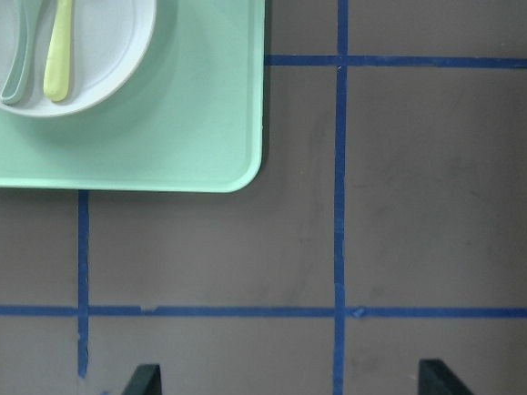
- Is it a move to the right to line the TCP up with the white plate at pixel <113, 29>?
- No
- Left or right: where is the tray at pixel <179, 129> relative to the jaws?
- Left
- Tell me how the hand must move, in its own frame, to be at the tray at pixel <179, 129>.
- Left 8.5 cm, up 11.7 cm and forward 24.8 cm
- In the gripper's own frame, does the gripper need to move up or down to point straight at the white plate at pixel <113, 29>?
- Up
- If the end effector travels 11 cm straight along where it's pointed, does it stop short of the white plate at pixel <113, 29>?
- Yes
